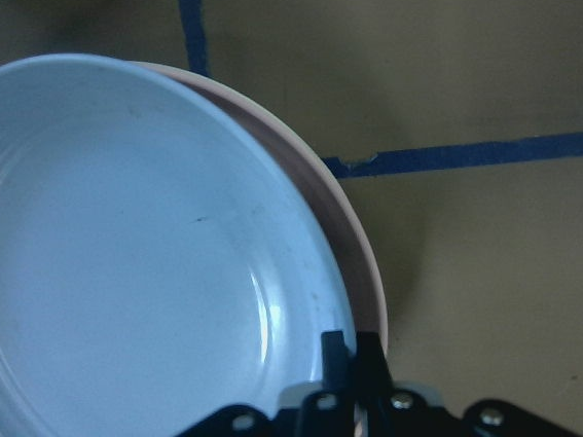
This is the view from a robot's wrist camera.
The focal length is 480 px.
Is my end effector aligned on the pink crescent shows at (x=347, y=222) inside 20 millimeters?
no

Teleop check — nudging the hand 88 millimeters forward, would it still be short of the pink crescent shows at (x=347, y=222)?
no

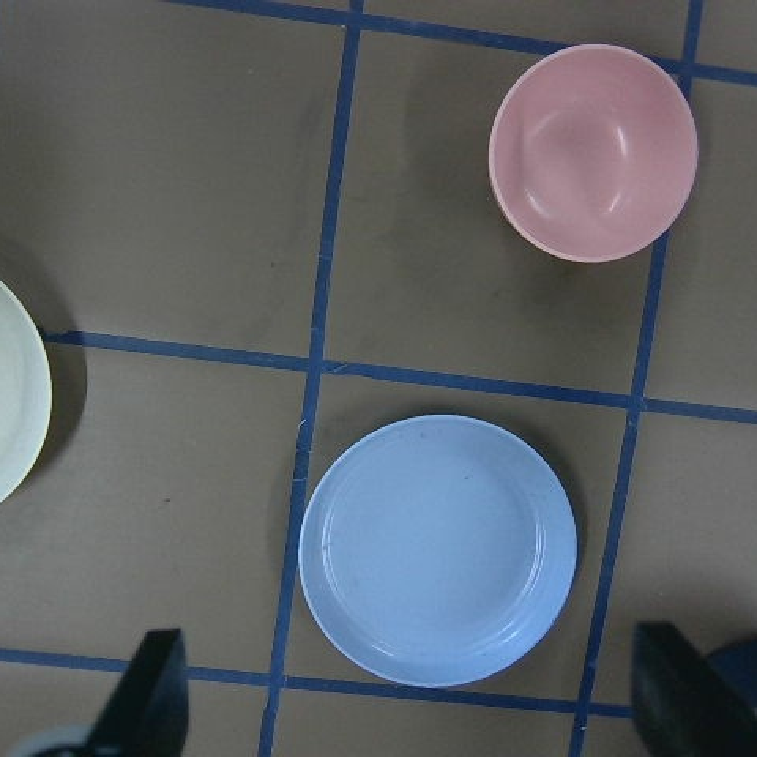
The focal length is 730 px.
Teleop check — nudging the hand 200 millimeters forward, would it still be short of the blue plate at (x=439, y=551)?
yes

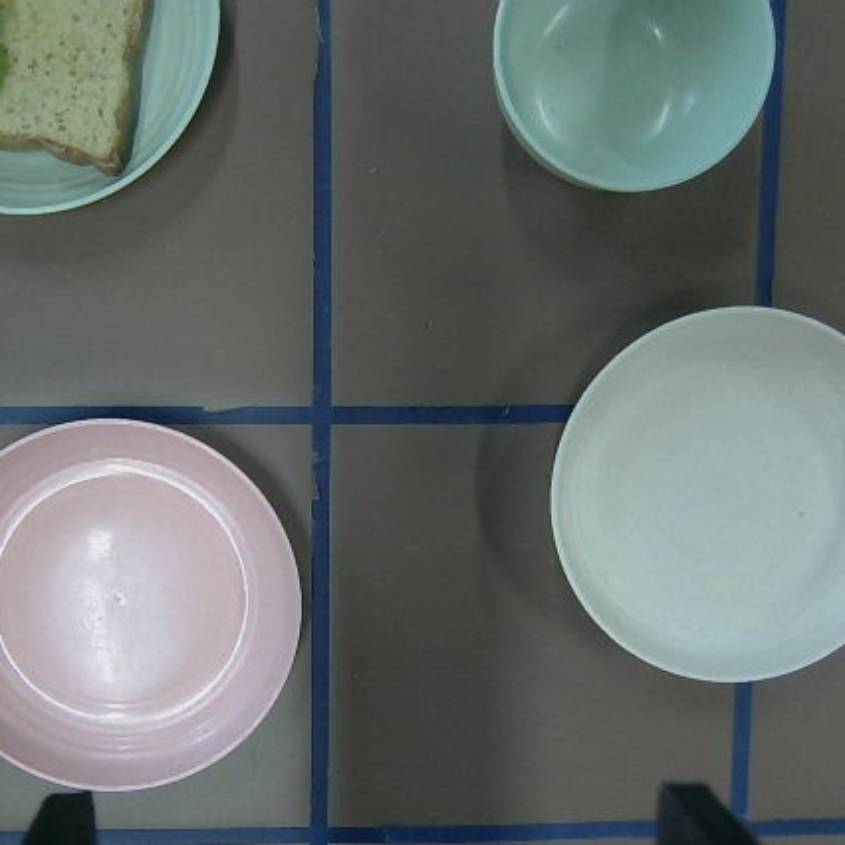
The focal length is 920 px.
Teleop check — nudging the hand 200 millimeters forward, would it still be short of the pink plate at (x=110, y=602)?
yes

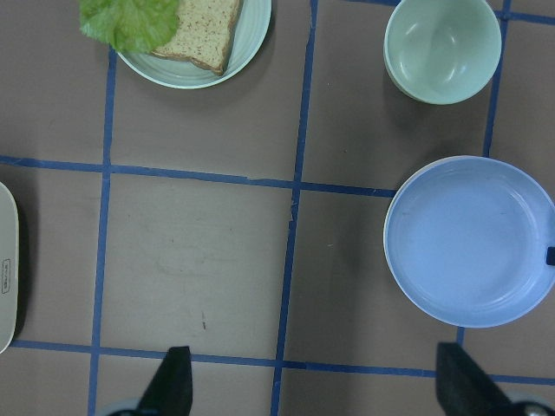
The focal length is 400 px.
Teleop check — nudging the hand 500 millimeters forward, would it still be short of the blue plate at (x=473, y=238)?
no

